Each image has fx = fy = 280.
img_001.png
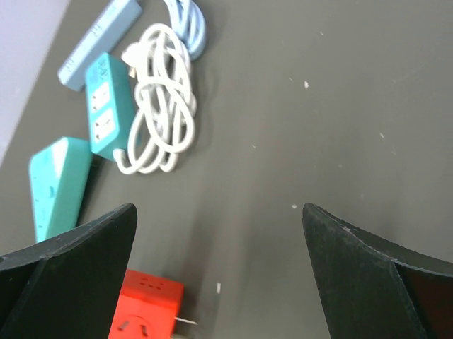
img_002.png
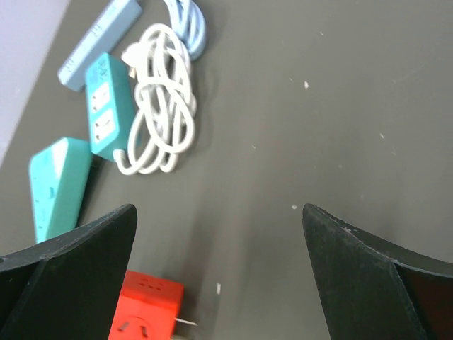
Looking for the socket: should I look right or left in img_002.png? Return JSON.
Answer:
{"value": "left"}
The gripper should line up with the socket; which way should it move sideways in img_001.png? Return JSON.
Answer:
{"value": "left"}
